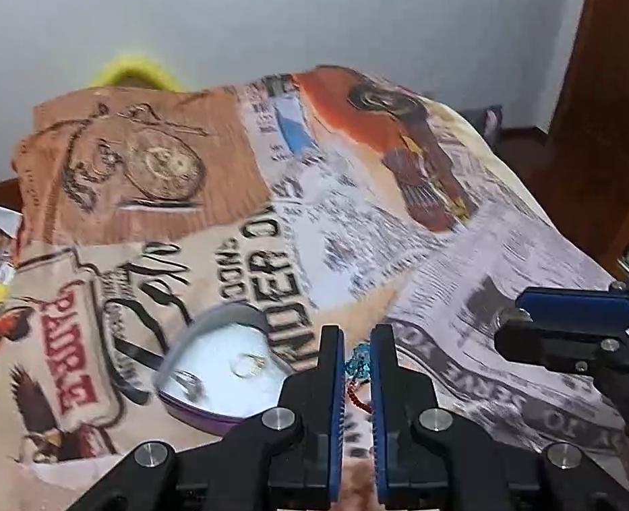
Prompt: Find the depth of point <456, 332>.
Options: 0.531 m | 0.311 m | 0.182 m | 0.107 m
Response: 0.311 m

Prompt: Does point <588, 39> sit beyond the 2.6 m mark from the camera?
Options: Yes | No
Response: No

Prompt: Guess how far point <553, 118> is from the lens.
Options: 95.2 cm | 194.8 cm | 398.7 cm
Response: 194.8 cm

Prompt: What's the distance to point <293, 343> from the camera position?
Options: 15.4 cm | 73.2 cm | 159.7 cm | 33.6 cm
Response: 33.6 cm

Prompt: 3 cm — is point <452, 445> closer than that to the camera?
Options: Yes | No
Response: No

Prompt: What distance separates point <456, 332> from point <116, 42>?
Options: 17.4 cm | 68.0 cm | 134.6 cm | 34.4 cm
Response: 134.6 cm

